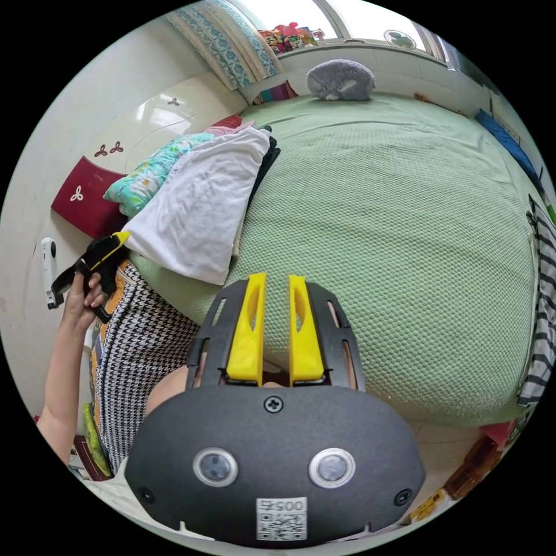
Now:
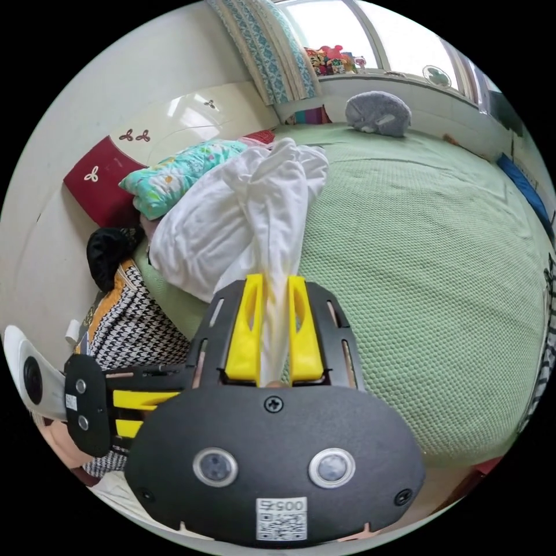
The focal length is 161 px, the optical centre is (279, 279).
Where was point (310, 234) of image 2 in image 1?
[263, 204]
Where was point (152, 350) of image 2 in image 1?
[158, 336]
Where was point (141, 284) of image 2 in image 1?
[139, 278]
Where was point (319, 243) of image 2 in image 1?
[271, 210]
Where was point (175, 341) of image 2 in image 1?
[178, 324]
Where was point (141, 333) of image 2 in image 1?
[146, 322]
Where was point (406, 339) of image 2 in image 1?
[345, 276]
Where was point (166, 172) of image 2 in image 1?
[142, 176]
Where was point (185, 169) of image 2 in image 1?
[158, 171]
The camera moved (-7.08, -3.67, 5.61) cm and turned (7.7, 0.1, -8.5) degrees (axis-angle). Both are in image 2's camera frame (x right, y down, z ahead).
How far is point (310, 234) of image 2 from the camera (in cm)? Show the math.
In image 1: (263, 204)
Lens distortion: small
Corrected for the turn = (263, 204) rotated by (-7.7, -0.1, 8.5) degrees = (273, 227)
Shift in x = 273 - 310 = -37 px
Pixels from centre = 273 - 279 = -6 px
Depth = (focal length * move right - pixels from centre * move ahead) / shift = (161 * (-7.08) - (-6) * 5.61) / (-37) = (-1139.88 - (-33.66)) / (-37) = -1106.22 / (-37) = 29.9 cm
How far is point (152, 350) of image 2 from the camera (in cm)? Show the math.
In image 1: (158, 336)
Lens distortion: too large to triangulate
Depth by eye ≈ 48.8 cm
